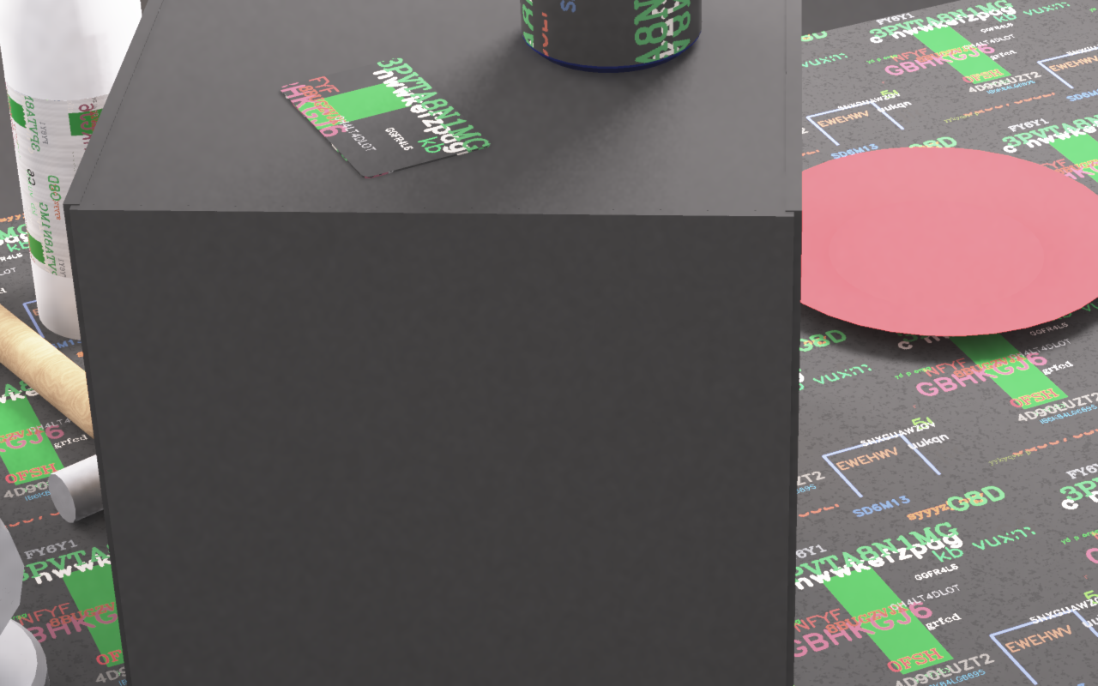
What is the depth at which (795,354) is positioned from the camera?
1.128 m

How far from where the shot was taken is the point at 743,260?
110.3cm

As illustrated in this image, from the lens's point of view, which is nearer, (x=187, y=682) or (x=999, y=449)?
(x=187, y=682)

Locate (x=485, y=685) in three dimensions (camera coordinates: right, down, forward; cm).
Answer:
(-2.6, 14.1, 121.9)

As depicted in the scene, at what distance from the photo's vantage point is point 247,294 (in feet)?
3.695

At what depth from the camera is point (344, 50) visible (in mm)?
1218

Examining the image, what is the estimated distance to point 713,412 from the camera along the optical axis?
1140mm

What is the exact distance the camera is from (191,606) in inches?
47.56

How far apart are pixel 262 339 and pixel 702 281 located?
0.170 m

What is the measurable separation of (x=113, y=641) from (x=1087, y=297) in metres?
0.571

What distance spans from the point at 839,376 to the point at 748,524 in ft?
1.443

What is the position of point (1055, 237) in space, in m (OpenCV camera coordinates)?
(0.290, -0.060, 1.699)

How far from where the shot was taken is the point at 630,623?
47.13 inches

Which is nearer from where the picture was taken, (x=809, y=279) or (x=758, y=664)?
(x=758, y=664)

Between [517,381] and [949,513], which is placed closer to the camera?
[517,381]

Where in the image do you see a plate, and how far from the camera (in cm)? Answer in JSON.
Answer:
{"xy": [946, 241], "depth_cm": 170.6}

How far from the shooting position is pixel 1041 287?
1.652 m

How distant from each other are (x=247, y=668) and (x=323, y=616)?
0.044 metres
